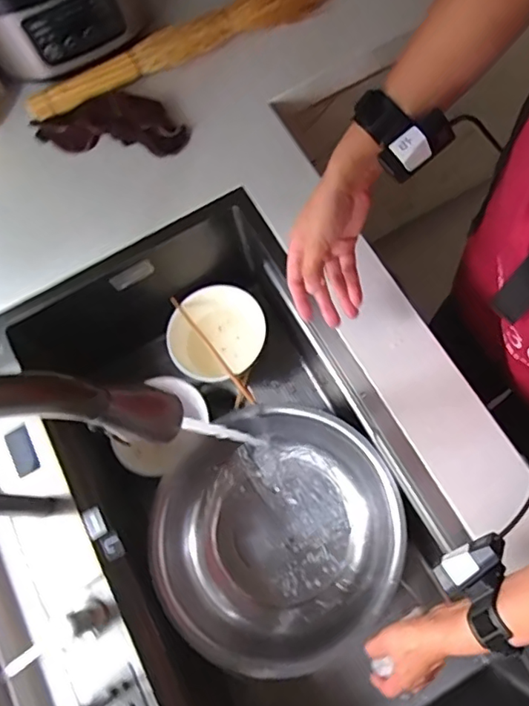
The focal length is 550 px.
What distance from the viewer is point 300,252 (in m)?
0.579

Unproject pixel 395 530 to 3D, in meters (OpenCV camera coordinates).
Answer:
(0.173, 0.233, 0.707)

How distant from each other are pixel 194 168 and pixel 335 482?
505mm

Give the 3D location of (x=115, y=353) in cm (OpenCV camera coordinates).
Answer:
(-22.9, 0.1, 88.4)

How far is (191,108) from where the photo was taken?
0.820m

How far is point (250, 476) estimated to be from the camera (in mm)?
835

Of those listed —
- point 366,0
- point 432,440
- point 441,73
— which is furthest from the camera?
point 366,0

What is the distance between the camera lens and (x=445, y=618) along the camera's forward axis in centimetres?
52.1

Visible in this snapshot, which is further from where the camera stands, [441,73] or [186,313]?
[186,313]

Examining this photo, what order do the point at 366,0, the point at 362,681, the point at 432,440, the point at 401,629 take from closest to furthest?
1. the point at 401,629
2. the point at 432,440
3. the point at 362,681
4. the point at 366,0

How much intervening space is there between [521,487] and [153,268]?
55.2 centimetres

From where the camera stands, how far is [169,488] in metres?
0.771

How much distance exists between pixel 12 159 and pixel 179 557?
1.993 feet

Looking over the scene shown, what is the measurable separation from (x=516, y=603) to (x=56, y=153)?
804 mm

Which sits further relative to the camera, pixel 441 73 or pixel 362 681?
pixel 362 681

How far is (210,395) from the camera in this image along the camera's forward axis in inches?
37.47

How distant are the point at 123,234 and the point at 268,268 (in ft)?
0.665

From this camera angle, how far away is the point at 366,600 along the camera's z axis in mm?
707

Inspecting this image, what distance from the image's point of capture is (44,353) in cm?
81.7

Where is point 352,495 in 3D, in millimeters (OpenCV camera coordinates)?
(132, 212, 804)

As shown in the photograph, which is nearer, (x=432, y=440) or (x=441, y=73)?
(x=441, y=73)

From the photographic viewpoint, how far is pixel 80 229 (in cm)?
78.2

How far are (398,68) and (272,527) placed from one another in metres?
0.631
